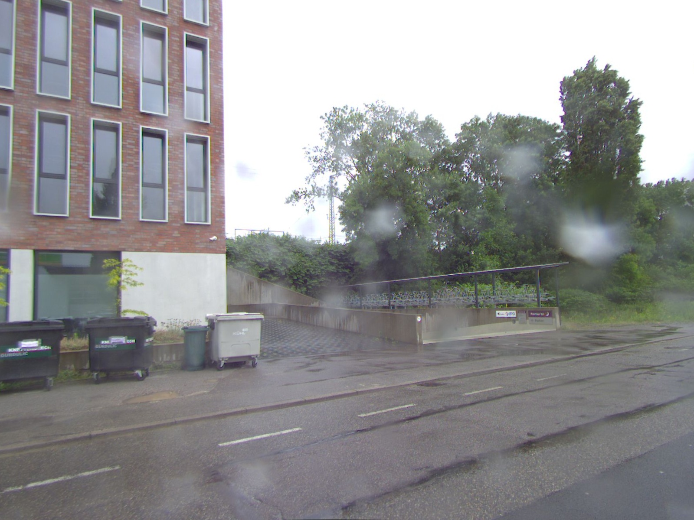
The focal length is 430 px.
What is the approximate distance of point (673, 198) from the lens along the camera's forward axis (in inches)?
3131

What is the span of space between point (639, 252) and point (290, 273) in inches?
1951

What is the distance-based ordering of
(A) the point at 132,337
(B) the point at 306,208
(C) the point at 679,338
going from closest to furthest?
(A) the point at 132,337
(C) the point at 679,338
(B) the point at 306,208

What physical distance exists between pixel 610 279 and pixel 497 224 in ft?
81.3

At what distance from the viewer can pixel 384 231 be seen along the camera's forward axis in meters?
37.3

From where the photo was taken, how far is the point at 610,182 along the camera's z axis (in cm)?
4449

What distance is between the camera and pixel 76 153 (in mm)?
12427

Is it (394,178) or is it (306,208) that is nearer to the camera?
(394,178)

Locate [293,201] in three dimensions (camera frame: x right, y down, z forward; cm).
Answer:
(-623, -649, 4909)

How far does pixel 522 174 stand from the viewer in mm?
47237

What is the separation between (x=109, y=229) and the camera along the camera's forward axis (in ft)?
41.8

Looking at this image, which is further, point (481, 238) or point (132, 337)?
point (481, 238)

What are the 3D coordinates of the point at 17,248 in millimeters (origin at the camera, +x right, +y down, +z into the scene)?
(-9067, -306, 11517)

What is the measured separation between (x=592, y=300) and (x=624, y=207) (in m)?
14.1

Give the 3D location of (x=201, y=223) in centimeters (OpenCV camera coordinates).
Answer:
(-487, -118, 1415)

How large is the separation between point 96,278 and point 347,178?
30399 mm

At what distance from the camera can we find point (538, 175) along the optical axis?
4646 centimetres

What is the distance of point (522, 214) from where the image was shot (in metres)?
46.2

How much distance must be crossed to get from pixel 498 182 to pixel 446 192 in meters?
7.23

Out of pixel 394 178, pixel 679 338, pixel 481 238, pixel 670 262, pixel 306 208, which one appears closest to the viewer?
pixel 679 338

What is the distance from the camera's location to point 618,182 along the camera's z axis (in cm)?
4442

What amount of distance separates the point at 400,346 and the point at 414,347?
2.17 feet
